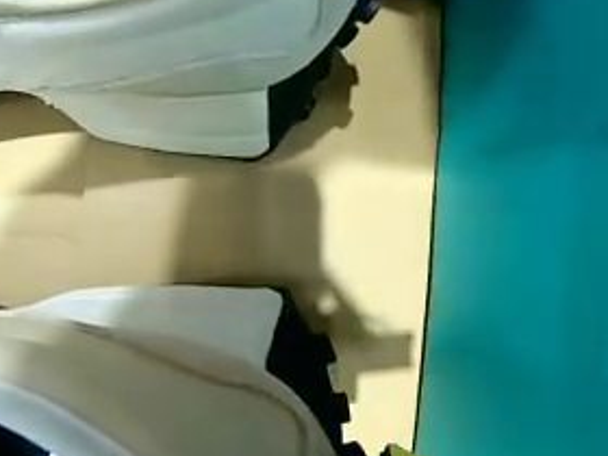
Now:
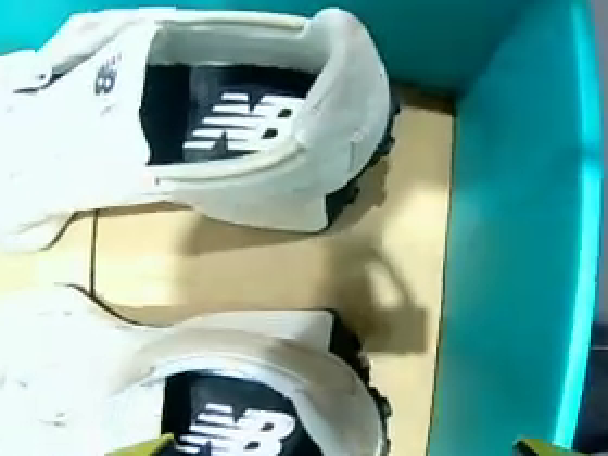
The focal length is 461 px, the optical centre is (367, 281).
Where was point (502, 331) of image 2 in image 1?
[552, 298]
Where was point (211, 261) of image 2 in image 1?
[101, 204]
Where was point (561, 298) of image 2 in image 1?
out of view
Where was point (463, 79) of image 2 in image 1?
out of view
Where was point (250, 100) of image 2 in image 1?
out of view
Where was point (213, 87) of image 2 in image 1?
out of view
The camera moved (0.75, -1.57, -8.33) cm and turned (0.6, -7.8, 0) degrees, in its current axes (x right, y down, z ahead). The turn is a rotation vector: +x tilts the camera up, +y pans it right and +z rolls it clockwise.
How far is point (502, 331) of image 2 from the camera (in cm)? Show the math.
Same point in image 1: (552, 298)
Lens distortion: too large to triangulate
Estimated depth ≈ 19.5 cm
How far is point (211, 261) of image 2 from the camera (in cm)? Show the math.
Same point in image 1: (101, 204)
Lens distortion: too large to triangulate
Estimated depth ≈ 25.3 cm
